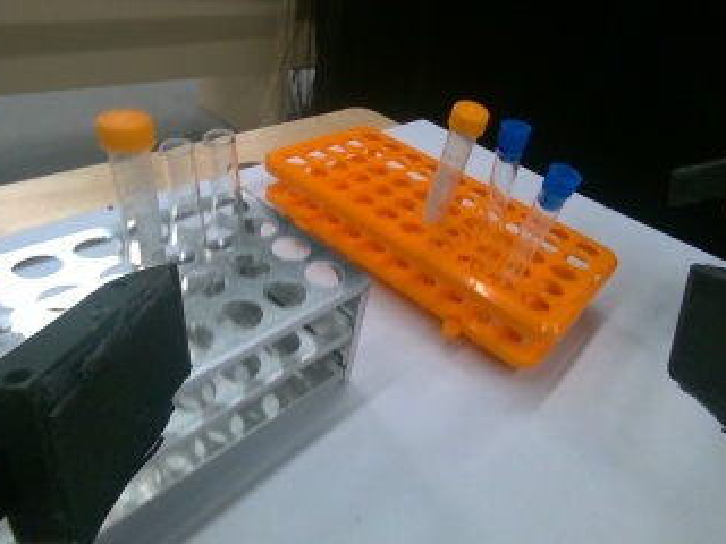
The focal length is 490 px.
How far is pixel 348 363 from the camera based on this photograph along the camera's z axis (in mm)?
263

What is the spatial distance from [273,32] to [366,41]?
1.601 ft

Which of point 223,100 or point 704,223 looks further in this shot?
point 223,100

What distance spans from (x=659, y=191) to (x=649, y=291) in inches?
29.25

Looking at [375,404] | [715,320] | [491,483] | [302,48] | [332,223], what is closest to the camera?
[715,320]

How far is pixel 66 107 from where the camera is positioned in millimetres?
2030

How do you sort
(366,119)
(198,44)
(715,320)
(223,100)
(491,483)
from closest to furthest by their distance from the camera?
(715,320) < (491,483) < (366,119) < (198,44) < (223,100)

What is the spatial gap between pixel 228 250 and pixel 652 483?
9.77 inches

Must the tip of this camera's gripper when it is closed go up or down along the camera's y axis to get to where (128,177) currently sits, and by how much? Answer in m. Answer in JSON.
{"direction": "up", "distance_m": 0.041}

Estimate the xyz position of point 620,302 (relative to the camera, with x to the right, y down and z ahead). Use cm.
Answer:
(20.2, 2.4, 37.9)

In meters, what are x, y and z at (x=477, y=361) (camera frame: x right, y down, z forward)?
(0.071, 0.056, 0.305)

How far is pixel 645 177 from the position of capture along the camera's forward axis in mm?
1019

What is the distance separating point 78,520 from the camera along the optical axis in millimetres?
62

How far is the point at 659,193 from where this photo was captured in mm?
1008

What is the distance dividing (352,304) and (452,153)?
11.3cm

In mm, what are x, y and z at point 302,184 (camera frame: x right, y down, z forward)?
(-42, -62, 352)

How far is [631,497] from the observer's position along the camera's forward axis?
24.5cm

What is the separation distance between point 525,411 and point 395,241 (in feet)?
0.417

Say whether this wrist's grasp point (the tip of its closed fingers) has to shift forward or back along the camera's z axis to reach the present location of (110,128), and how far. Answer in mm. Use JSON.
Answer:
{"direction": "forward", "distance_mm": 80}

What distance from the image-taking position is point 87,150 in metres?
1.765

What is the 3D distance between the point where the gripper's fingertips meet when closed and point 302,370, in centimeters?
15.2

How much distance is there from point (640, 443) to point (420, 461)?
132mm

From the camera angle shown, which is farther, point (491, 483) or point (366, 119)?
point (366, 119)

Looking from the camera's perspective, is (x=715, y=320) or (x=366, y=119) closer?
(x=715, y=320)

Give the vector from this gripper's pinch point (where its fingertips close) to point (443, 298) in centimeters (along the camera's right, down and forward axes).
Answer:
(3.9, 1.5, 20.4)

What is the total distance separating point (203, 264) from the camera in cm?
22.0

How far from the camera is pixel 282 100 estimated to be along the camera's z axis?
1.847 metres
